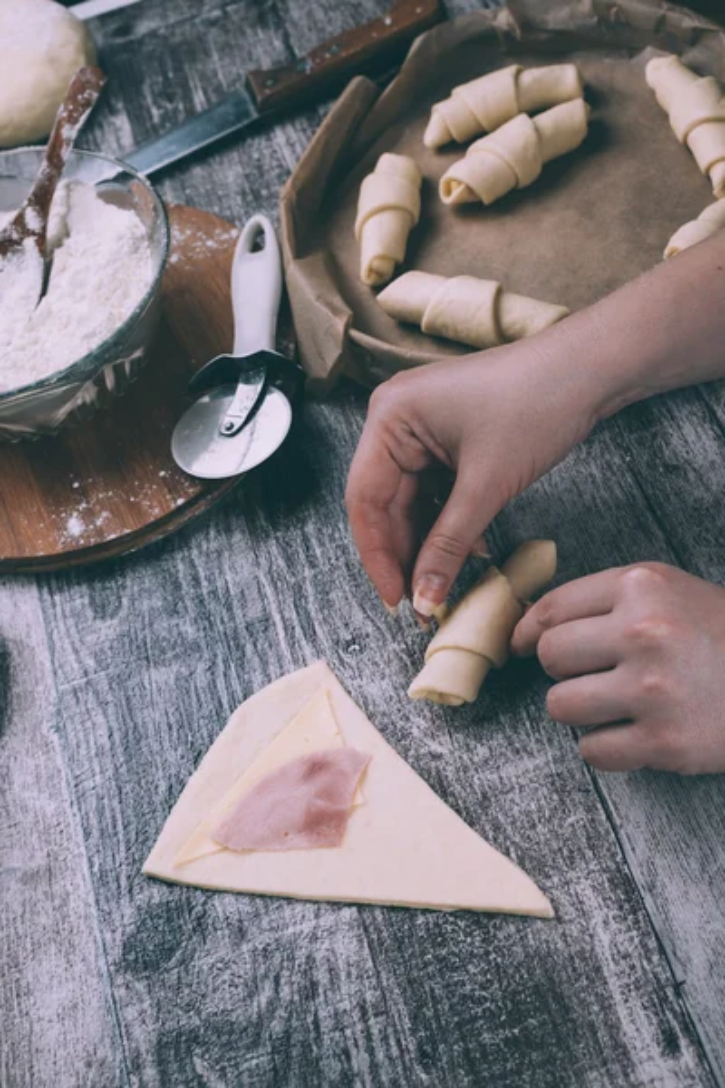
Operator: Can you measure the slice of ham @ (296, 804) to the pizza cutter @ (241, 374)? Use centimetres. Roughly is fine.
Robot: Around 23 centimeters
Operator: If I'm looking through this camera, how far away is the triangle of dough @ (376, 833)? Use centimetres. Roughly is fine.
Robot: Around 66 centimeters
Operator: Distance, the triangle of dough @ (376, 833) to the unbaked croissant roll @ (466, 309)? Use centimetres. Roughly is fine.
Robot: Around 28 centimeters
